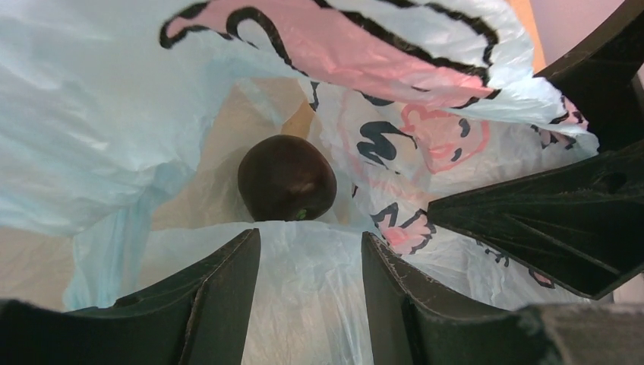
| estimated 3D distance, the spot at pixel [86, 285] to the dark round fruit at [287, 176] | 127 millimetres |
